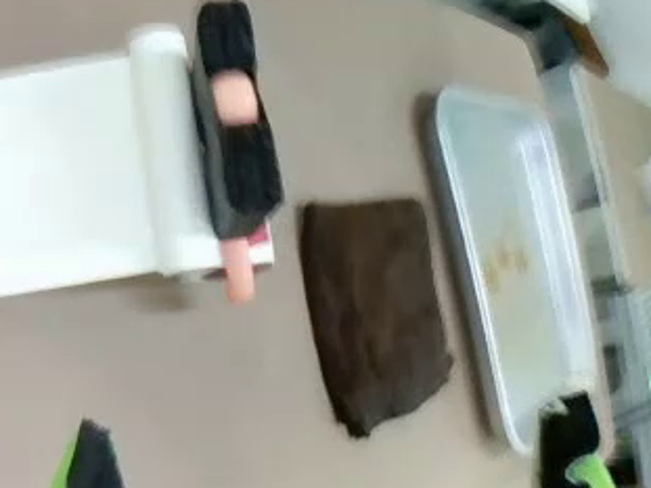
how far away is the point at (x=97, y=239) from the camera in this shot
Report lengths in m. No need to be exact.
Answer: Maybe 0.32 m.
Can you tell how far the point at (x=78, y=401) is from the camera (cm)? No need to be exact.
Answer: The camera is 35 cm from the point at (x=78, y=401).
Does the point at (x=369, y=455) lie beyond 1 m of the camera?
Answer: no
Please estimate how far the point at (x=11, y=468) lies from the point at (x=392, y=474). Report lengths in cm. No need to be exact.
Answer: Best guess: 31 cm.
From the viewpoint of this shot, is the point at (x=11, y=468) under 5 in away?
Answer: no
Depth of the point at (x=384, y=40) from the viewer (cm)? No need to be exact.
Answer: It's 68 cm away.
